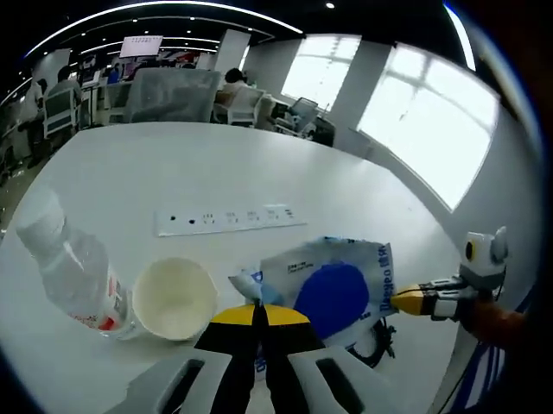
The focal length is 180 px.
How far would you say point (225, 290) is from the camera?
0.224m

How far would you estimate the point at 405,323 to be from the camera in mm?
239

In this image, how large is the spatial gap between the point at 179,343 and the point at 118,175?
0.383 m

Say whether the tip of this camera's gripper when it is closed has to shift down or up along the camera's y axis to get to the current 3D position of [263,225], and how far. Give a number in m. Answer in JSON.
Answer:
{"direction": "up", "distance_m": 0.036}

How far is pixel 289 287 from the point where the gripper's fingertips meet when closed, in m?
0.020

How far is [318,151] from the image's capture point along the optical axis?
0.710 metres

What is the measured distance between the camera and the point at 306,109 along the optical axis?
2020mm

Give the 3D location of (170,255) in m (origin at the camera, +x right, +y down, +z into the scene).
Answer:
(-0.143, 0.055, 0.234)

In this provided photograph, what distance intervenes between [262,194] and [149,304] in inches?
12.18

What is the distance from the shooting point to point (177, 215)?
0.947ft

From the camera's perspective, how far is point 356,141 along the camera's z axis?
207.1 cm

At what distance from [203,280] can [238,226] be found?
0.166 m

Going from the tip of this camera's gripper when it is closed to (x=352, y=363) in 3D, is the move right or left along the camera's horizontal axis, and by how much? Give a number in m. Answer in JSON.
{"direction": "right", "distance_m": 0.033}

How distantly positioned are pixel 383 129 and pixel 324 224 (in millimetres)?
2237

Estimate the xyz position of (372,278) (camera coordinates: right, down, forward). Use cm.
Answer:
(11.6, 6.8, 17.4)

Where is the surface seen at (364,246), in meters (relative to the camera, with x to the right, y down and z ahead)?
(0.102, 0.031, 0.177)

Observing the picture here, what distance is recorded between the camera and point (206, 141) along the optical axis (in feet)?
1.694

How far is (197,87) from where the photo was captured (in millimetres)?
636

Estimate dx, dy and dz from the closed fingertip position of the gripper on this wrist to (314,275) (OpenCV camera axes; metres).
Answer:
(0.040, -0.003, 0.017)

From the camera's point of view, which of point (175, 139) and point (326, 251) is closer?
point (326, 251)

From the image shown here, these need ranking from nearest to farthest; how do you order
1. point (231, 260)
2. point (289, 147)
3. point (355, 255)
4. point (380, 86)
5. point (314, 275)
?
point (314, 275) → point (355, 255) → point (231, 260) → point (289, 147) → point (380, 86)

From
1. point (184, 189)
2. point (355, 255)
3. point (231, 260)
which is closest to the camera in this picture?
point (355, 255)

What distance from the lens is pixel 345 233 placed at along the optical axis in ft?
1.229

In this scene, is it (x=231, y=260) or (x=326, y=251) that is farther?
(x=231, y=260)

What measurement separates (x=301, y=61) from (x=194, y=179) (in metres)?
3.817

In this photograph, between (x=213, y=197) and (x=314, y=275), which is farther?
(x=213, y=197)

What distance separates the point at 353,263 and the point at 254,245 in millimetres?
164
